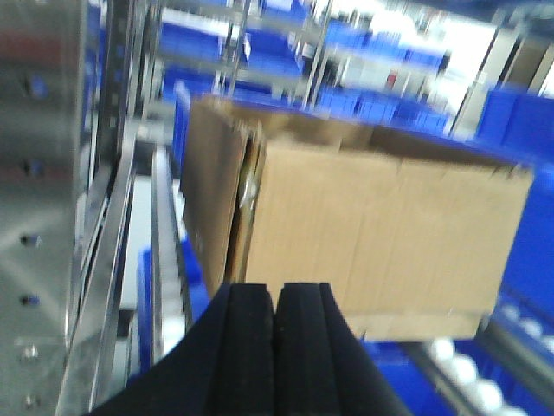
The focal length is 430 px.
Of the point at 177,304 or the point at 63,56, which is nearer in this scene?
the point at 63,56

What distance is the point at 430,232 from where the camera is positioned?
403mm

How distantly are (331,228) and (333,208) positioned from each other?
0.058 ft

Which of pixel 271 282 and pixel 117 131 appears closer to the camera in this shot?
pixel 271 282

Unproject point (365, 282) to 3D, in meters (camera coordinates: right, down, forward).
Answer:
(0.091, 0.088, 0.398)

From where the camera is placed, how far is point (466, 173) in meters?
0.402

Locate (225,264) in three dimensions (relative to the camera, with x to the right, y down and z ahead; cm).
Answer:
(-3.7, 6.8, 38.0)

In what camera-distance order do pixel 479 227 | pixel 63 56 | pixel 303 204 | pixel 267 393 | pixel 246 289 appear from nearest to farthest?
pixel 267 393, pixel 246 289, pixel 63 56, pixel 303 204, pixel 479 227

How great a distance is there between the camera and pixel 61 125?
0.729 ft

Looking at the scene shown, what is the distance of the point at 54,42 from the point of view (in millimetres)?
205

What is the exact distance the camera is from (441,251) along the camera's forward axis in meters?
0.417

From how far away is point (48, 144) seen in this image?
8.81 inches

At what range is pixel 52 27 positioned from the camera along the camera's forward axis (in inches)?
8.01

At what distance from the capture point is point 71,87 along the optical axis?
0.217 meters

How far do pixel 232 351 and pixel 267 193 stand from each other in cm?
25.3

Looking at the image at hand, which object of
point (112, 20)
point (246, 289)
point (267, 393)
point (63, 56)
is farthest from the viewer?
point (112, 20)

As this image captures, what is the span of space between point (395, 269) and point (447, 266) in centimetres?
6.1

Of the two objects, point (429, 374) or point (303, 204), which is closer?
point (303, 204)

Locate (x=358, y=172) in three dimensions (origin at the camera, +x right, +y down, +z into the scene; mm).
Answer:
(77, -13, 360)

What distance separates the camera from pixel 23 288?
0.834ft

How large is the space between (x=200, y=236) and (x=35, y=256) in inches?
9.61

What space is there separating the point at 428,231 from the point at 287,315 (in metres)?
0.343

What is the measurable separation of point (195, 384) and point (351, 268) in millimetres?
329
